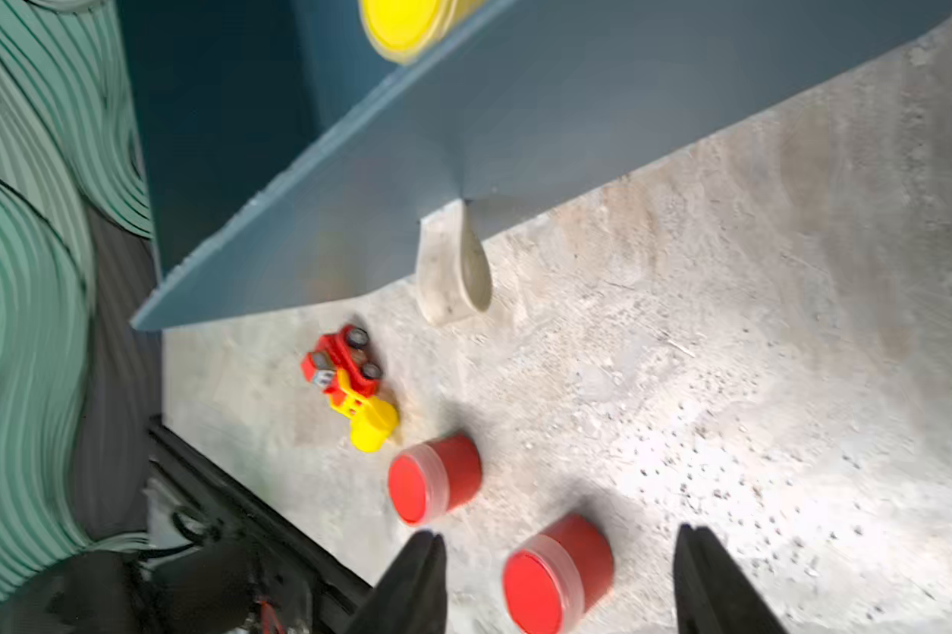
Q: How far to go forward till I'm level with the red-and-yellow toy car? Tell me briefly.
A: Close to 175 mm.
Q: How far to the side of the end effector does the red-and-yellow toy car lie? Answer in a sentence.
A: My estimate is 120 mm to the left.
